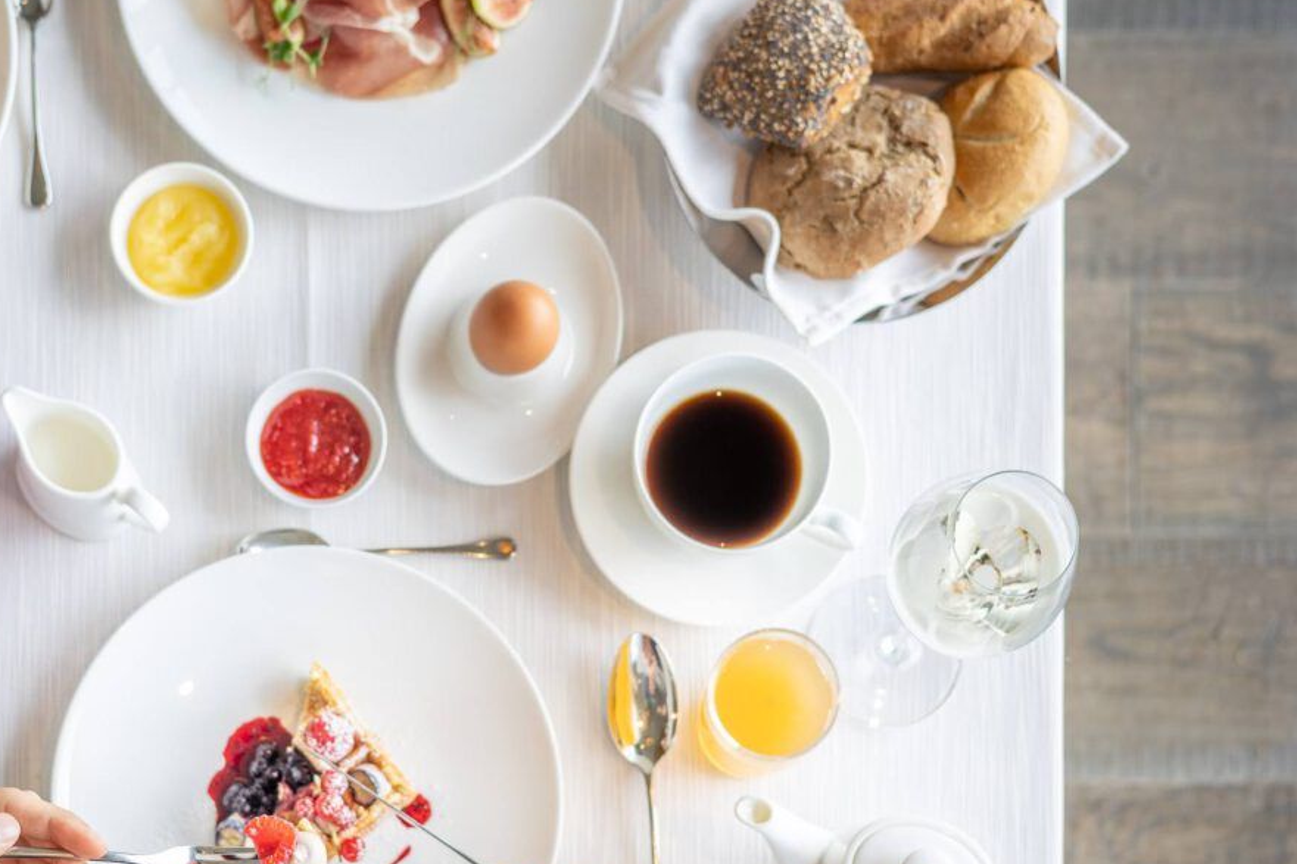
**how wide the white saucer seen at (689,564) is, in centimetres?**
15.7 cm

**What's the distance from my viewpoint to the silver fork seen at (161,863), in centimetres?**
99.5 cm

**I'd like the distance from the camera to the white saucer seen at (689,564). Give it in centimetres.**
106.8 cm

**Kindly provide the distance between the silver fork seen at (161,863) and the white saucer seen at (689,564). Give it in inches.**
12.3 in

